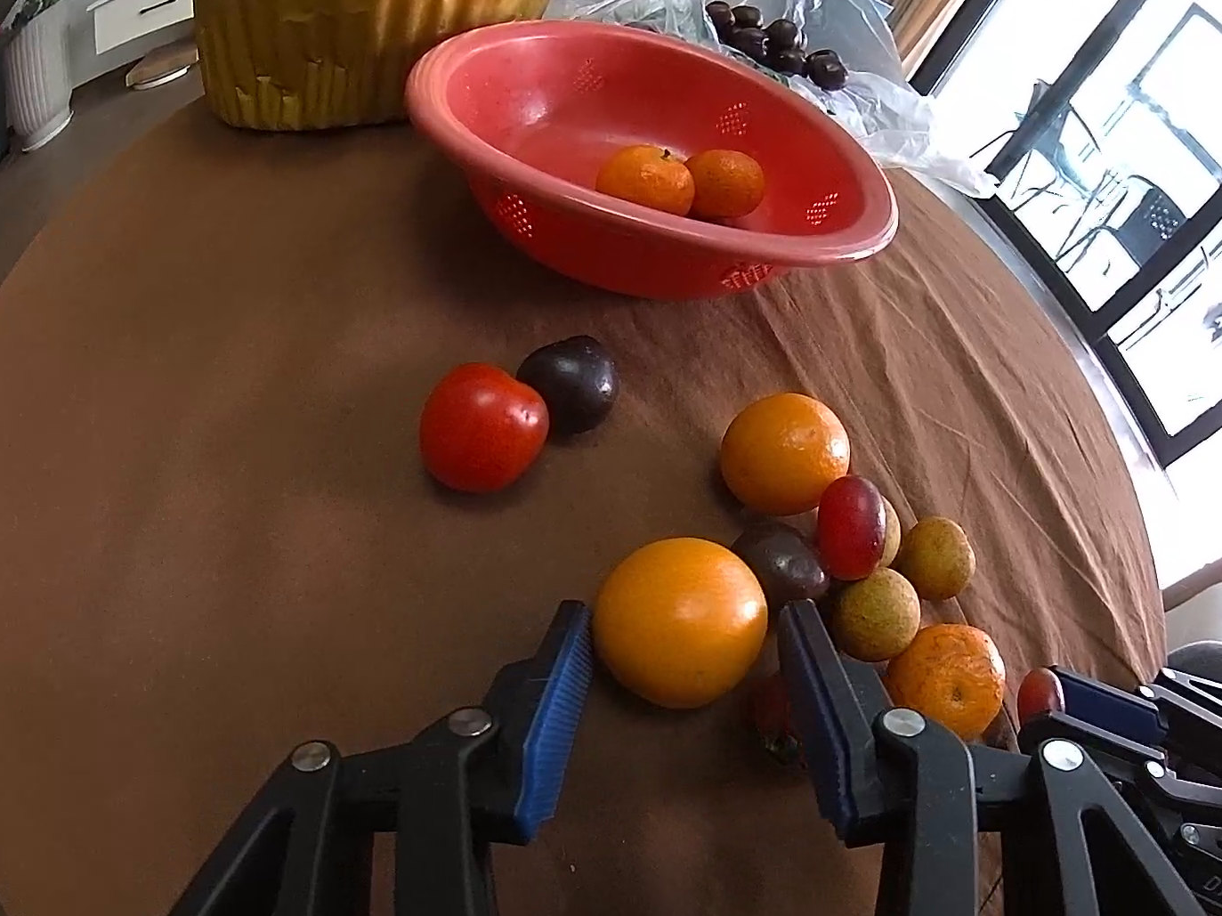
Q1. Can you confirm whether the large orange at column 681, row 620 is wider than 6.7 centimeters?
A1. no

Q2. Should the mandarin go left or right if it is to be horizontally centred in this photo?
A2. left

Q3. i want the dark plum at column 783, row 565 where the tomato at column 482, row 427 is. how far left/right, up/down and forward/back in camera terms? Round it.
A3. 7 centimeters left, 3 centimeters up, 1 centimeter back

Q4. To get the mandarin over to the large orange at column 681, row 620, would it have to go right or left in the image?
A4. left

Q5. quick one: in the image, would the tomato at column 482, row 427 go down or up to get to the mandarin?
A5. down

